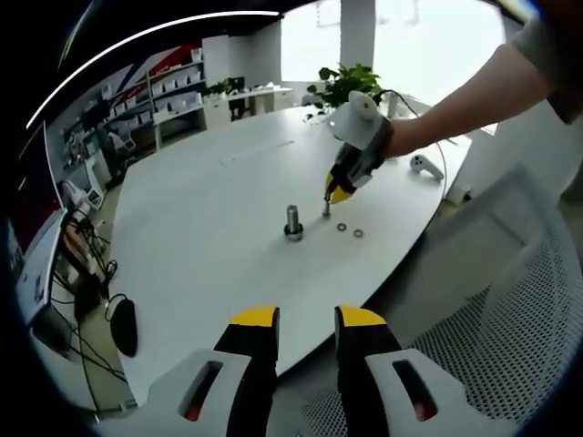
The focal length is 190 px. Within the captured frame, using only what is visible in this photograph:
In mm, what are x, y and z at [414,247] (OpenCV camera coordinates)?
(231, 53, 358)

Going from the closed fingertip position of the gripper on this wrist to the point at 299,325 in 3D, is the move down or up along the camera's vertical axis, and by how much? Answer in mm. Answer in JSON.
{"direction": "down", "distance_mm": 98}

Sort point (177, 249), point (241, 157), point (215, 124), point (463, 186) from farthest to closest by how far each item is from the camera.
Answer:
point (215, 124), point (463, 186), point (241, 157), point (177, 249)

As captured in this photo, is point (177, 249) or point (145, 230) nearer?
point (177, 249)

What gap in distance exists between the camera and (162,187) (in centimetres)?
53.0

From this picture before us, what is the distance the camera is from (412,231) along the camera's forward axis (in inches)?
14.78

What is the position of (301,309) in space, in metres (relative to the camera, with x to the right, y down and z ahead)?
(-0.005, 0.130, 0.268)

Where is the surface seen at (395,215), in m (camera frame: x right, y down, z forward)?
(0.212, -0.015, 0.413)

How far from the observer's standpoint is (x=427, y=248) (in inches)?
12.95

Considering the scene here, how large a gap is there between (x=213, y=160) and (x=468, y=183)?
249.4 centimetres

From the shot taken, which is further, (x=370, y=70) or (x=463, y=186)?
(x=463, y=186)

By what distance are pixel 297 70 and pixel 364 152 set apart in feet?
13.282

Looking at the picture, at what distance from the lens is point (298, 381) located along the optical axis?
0.191m

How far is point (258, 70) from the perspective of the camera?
11.933ft

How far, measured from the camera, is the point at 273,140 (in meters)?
0.755

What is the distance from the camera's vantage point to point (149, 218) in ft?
1.369

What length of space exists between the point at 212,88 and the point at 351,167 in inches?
133.72

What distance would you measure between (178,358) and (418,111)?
9.288 ft

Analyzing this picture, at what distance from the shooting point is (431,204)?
0.446 m

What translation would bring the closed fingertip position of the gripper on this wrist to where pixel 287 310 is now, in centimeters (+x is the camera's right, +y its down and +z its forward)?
(-2.3, 8.2, 14.1)

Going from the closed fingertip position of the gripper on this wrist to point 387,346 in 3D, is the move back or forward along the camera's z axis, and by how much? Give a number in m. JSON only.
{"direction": "back", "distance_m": 0.062}

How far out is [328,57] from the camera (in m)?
2.441

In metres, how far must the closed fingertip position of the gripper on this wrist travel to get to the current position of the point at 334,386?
0.177

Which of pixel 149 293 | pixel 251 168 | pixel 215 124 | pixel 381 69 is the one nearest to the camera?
pixel 149 293

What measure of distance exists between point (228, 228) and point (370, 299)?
31.2 cm

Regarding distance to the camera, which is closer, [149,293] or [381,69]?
[149,293]

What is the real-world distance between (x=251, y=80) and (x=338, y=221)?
539.0 centimetres
